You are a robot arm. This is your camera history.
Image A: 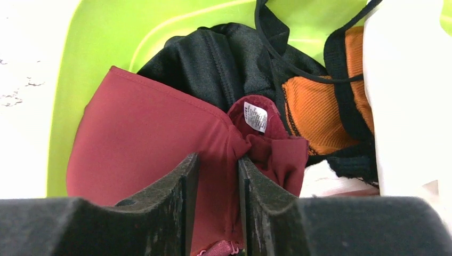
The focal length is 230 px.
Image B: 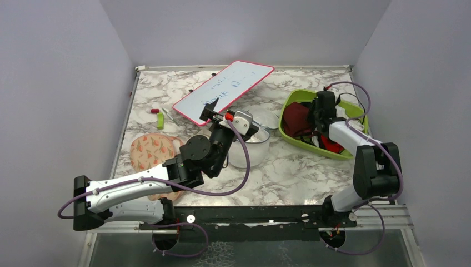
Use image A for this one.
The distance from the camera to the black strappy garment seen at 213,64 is 164 mm.
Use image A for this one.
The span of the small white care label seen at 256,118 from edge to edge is 16 mm.
